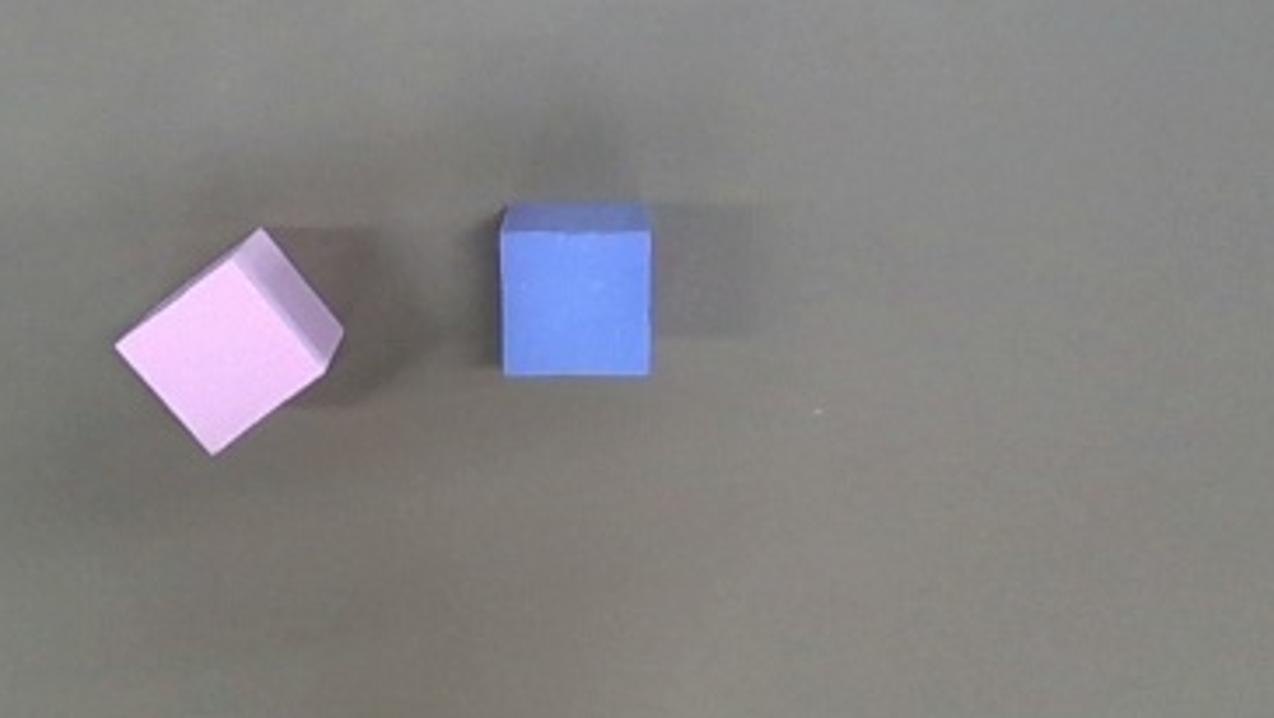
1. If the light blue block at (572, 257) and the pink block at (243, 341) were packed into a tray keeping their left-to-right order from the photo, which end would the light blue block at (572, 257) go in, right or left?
Right.
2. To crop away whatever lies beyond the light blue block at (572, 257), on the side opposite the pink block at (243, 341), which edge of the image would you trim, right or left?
Right.
